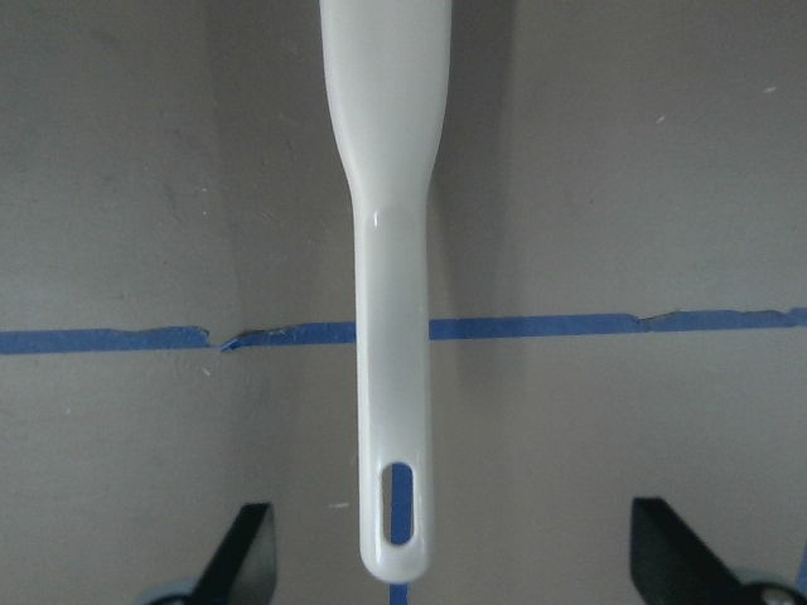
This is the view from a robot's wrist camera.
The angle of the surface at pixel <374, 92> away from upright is 85°.
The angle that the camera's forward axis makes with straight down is 19°.
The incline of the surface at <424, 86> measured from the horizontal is 18°.
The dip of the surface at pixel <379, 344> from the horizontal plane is 24°.
